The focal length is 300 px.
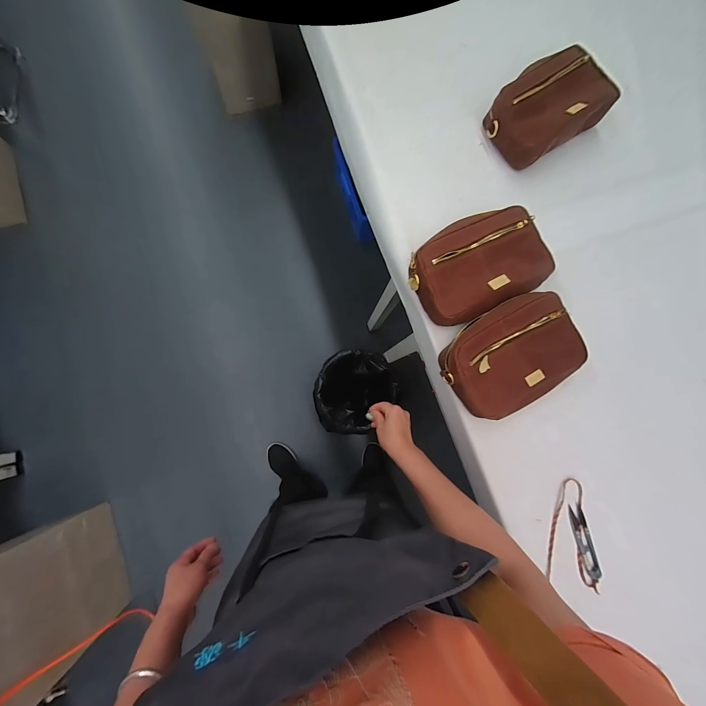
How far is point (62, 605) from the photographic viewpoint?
0.936 metres

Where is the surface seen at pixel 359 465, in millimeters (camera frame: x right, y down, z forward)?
(27, 464, 1242)

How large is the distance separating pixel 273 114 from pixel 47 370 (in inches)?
64.41

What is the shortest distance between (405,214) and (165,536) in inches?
66.56

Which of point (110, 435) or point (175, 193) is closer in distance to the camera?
point (110, 435)

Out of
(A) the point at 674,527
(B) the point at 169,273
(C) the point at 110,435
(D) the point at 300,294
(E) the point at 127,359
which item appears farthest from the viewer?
(D) the point at 300,294

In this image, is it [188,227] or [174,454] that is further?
[188,227]

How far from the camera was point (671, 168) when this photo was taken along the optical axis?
0.696 meters

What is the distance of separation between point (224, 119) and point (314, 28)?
1269 mm

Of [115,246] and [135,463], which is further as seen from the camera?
[115,246]

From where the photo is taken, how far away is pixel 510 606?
0.182m

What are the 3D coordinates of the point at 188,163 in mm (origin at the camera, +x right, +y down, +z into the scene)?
(-999, -1147, 1827)

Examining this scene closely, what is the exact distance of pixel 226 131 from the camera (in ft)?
5.203

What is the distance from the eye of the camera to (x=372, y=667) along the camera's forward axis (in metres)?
0.173

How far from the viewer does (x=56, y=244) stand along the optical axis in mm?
1457

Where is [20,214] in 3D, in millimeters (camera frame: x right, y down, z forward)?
(-1541, -642, 1400)

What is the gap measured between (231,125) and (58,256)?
1.066m

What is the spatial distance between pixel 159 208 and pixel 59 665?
2.002m

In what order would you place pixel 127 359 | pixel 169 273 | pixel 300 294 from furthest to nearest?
pixel 300 294, pixel 169 273, pixel 127 359

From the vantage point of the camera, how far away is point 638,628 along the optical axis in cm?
111.8

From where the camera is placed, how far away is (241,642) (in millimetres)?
211

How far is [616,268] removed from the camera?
2.765 feet

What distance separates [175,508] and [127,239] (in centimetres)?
143.8
